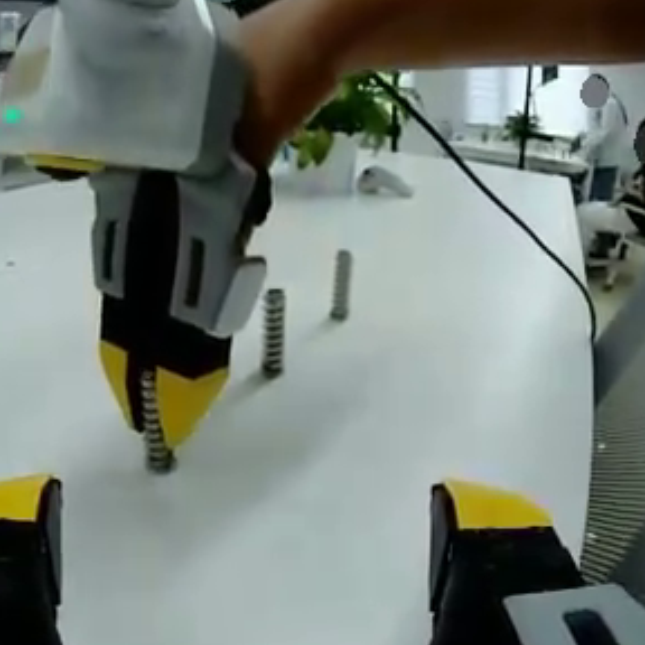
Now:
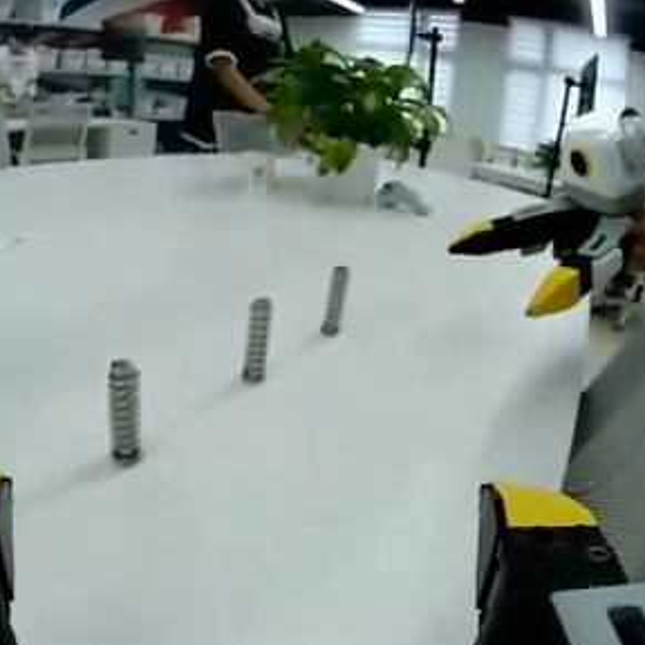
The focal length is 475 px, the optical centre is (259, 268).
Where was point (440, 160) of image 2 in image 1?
[411, 143]
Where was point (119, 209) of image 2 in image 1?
hidden
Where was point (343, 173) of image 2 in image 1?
[322, 164]
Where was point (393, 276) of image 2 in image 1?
[387, 258]
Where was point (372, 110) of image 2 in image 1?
[345, 99]
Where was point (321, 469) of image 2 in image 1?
[355, 451]
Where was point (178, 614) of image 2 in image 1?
[240, 617]
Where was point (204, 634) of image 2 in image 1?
[272, 633]
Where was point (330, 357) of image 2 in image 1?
[343, 343]
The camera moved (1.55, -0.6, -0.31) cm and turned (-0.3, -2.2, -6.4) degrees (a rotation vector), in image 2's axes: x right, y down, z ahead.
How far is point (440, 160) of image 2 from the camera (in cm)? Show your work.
Match in image 1: (411, 143)
Lens distortion: too large to triangulate
Depth: about 453.5 cm
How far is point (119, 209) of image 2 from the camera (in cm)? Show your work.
Match in image 1: hidden, so can't triangulate
Depth: about 74.3 cm
